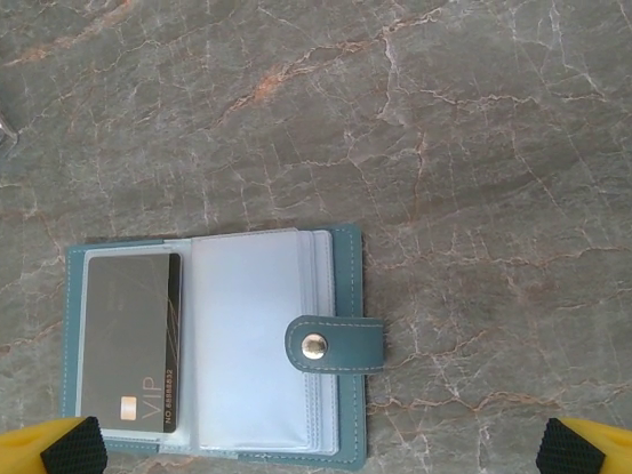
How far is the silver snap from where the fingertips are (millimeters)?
About 78 millimeters
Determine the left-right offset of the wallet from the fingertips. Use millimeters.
Left: 41 millimeters
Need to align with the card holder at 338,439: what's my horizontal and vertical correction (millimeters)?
Right: 8 millimeters / down: 72 millimeters
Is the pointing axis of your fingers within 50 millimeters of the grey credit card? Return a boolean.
False
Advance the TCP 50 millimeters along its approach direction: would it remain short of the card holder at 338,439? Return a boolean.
True
